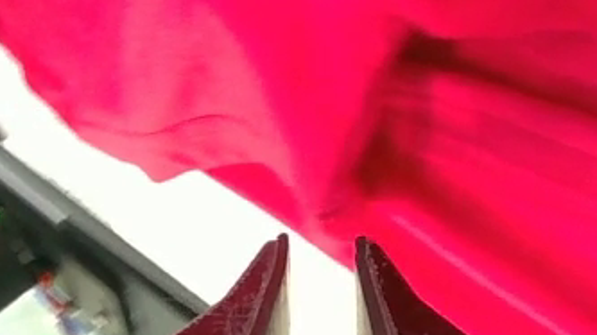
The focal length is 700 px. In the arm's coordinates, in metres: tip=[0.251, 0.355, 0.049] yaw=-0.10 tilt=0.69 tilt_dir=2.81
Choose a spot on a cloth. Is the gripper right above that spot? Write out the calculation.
Cloth: at (531, 9)
Going straight down, the gripper lands at: (408, 173)
Error right in the picture: about 0.023 m
Error up in the picture: about 0.053 m
Picture right, in the arm's axes = (cos(yaw), sin(yaw)) = (cos(-0.10), sin(-0.10)) = (0.995, -0.100)
Picture up, in the arm's axes = (-sin(yaw), cos(yaw)) = (0.100, 0.995)
Move = error right * picture right + error up * picture up = 0.023 * (0.995, -0.100) + 0.053 * (0.100, 0.995) = (0.028, 0.050) m
Goal = tip + move = (0.251, 0.355) + (0.028, 0.050) = (0.279, 0.405) m
Distance to move = sqrt(0.028^2 + 0.050^2) = 0.057 m
Lined up (within 0.02 m)? 0.057 >= 0.02, so no
